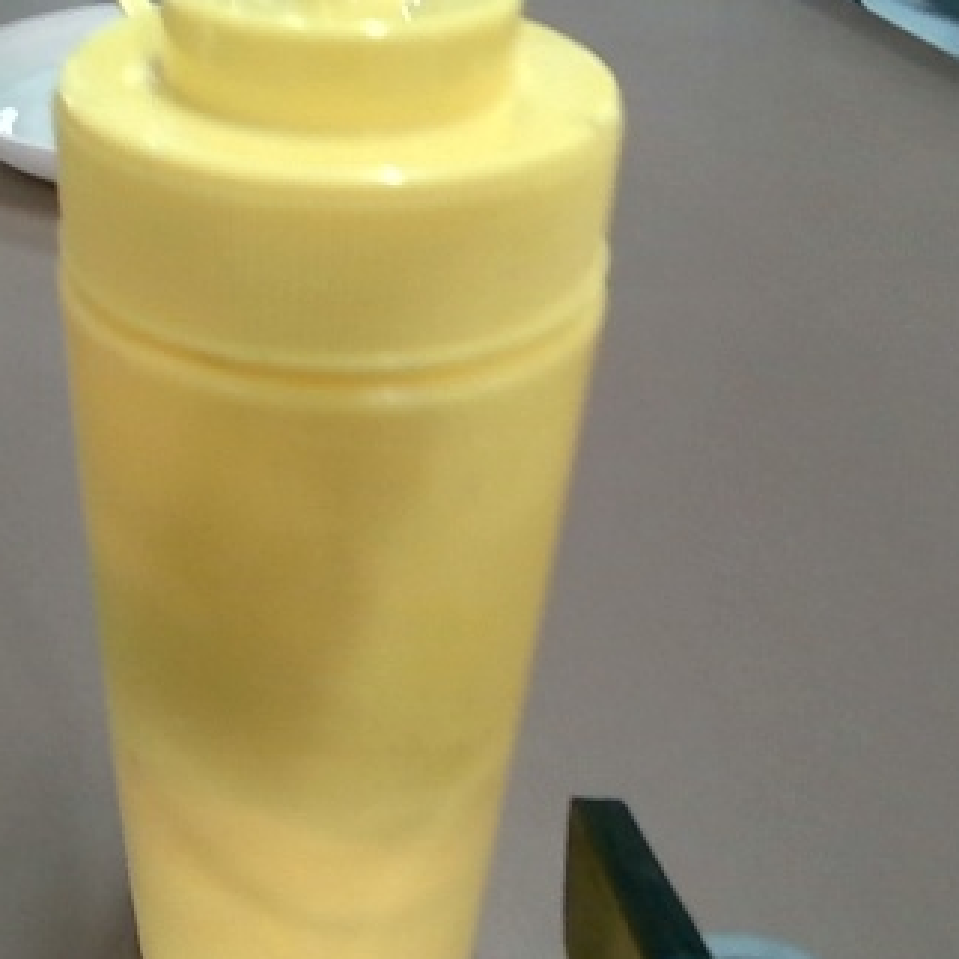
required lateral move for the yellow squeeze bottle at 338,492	right
